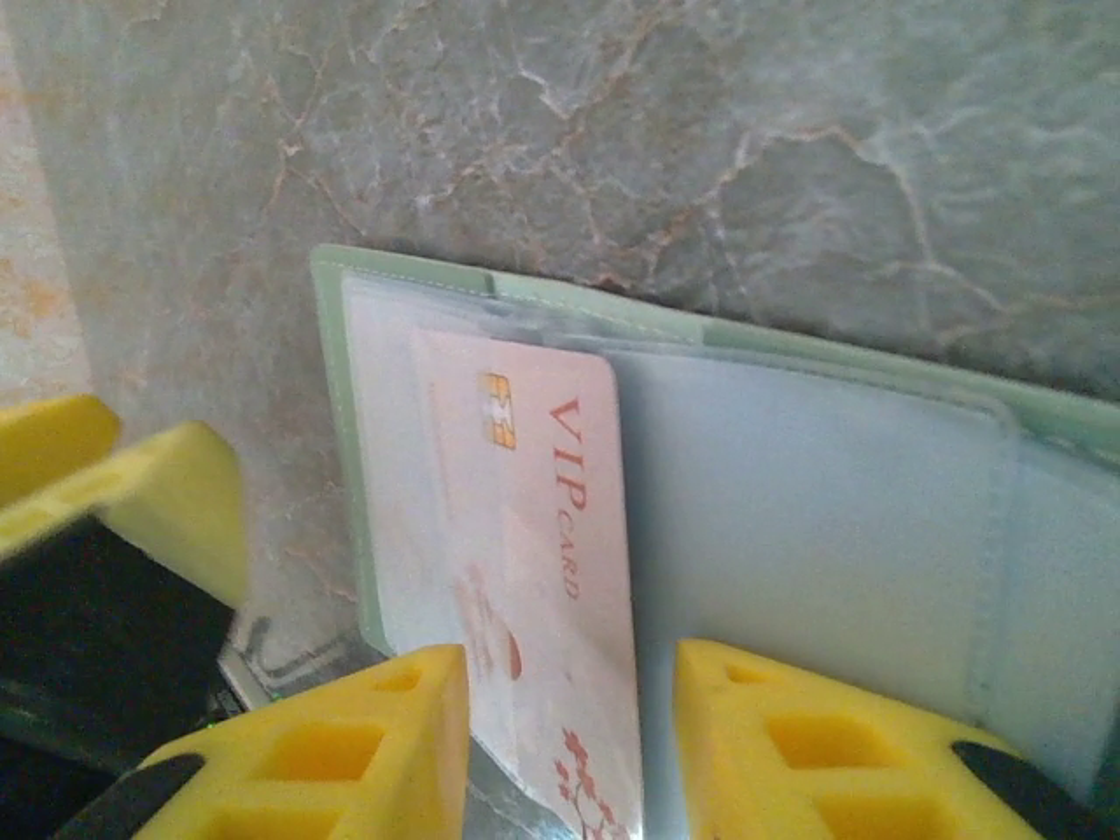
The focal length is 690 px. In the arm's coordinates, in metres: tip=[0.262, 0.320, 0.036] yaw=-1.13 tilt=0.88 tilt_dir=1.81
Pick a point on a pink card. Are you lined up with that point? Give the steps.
Pink card: pixel (534, 525)
Going straight down, the gripper lands at: (631, 638)
Error right in the image ≈ -0.023 m
Error up in the image ≈ 0.011 m
Image right, in the arm's axes = (cos(yaw), sin(yaw)) = (cos(-1.13), sin(-1.13)) = (0.427, -0.904)
Image up, in the arm's axes = (-sin(yaw), cos(yaw)) = (0.904, 0.427)
Move = error right * image right + error up * image up = -0.023 * (0.427, -0.904) + 0.011 * (0.904, 0.427) = (0.000, 0.025) m
Target = tip + move = (0.262, 0.320) + (0.000, 0.025) = (0.262, 0.345) m
Distance to move = sqrt(0.000^2 + 0.025^2) = 0.025 m
Lined up (within 0.02 m)? 0.025 >= 0.02, so no
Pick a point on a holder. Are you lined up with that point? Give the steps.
Holder: pixel (823, 508)
Going straight down, the gripper lands at: (631, 638)
Error right in the image ≈ 0.024 m
Error up in the image ≈ 0.028 m
Image right, in the arm's axes = (cos(yaw), sin(yaw)) = (cos(-1.13), sin(-1.13)) = (0.427, -0.904)
Image up, in the arm's axes = (-sin(yaw), cos(yaw)) = (0.904, 0.427)
Move = error right * image right + error up * image up = 0.024 * (0.427, -0.904) + 0.028 * (0.904, 0.427) = (0.036, -0.010) m
Target = tip + move = (0.262, 0.320) + (0.036, -0.010) = (0.298, 0.310) m
Distance to move = sqrt(0.036^2 + (-0.010)^2) = 0.037 m
Lined up (within 0.02 m)? 0.037 >= 0.02, so no
